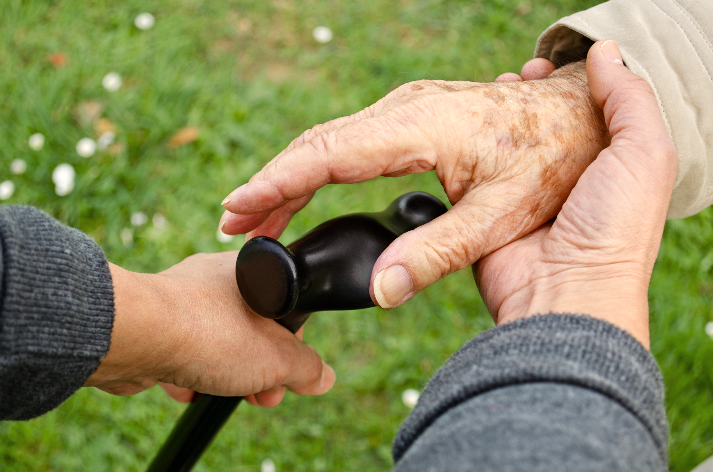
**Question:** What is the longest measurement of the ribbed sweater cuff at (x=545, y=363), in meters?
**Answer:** 0.086 meters

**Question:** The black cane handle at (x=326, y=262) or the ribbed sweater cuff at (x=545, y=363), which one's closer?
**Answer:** the ribbed sweater cuff

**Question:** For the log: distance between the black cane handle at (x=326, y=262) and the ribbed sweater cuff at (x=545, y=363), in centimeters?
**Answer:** 11.2 centimeters

